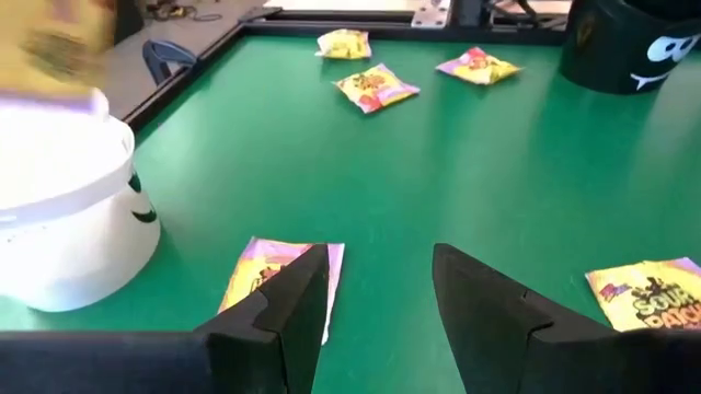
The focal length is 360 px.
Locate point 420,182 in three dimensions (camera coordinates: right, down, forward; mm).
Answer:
(61, -17, 324)

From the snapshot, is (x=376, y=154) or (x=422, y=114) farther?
(x=422, y=114)

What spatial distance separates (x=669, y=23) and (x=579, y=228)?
22.2 centimetres

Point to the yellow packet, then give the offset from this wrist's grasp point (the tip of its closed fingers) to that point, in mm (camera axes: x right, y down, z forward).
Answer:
[648, 296], offset (179, 42, 114)

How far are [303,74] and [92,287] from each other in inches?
13.79

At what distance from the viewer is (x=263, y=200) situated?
1.061 feet

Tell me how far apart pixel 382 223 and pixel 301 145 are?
139mm

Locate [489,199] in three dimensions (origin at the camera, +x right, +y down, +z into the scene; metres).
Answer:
(0.116, -0.001, 0.302)

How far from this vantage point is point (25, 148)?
20.0 cm

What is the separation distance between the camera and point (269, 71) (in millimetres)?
500

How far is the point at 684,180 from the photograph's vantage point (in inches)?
11.82

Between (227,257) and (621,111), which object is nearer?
(227,257)

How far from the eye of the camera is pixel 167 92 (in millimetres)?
461

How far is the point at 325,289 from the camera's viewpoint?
94mm

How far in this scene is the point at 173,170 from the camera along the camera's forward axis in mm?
366

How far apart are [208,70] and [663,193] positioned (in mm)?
554

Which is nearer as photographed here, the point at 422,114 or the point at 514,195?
the point at 514,195

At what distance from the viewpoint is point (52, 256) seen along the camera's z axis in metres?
0.218
